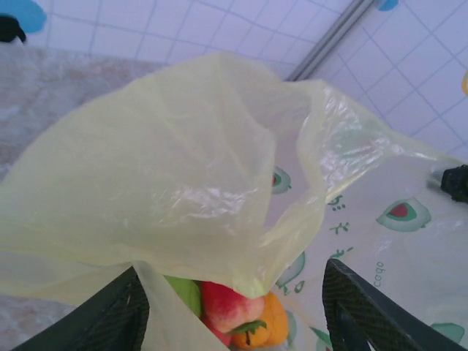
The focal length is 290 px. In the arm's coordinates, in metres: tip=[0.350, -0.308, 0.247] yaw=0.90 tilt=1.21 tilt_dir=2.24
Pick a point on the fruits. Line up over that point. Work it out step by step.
Fruits: at (228, 308)
Going straight down, the gripper lands: below the image
Gap right in the image ≈ 0.087 m
Gap up in the image ≈ 0.032 m
Image right, in the arm's axes = (cos(yaw), sin(yaw)) = (cos(0.90), sin(0.90)) = (0.622, 0.783)
Image up, in the arm's axes = (-sin(yaw), cos(yaw)) = (-0.783, 0.622)
Move = gap right · image right + gap up · image up = 0.087 · (0.622, 0.783) + 0.032 · (-0.783, 0.622) = (0.029, 0.088) m
Target = tip + move = (0.350, -0.308) + (0.029, 0.088) = (0.379, -0.220) m
Length of the move = √(0.029² + 0.088²) = 0.093 m
Lined up before moving (within 0.02 m)? 0.093 ≥ 0.02, so no
